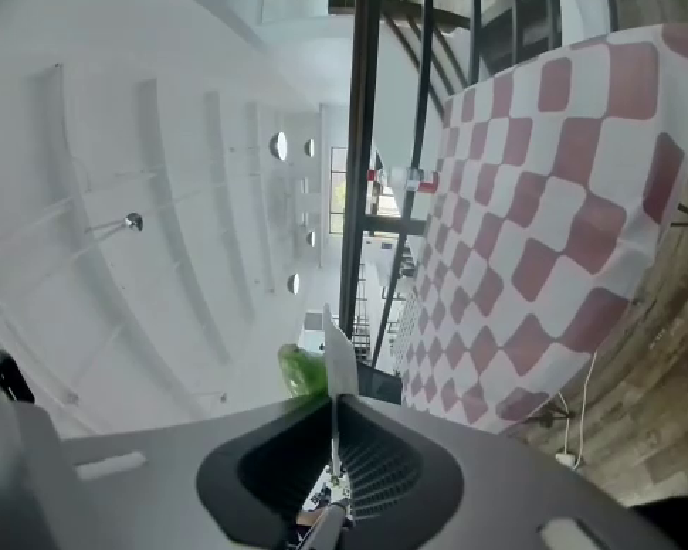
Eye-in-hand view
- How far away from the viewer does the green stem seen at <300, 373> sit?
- 10.2 cm.
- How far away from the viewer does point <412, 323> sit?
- 81.4 cm.
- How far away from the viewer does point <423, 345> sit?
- 68.6 cm.
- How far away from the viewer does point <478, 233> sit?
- 42.7 cm.
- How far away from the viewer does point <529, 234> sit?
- 27.7 cm.
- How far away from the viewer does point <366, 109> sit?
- 63.7 cm.
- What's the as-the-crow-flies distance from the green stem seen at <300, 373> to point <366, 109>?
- 81.5 cm.
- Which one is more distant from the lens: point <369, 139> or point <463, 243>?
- Point <369, 139>.
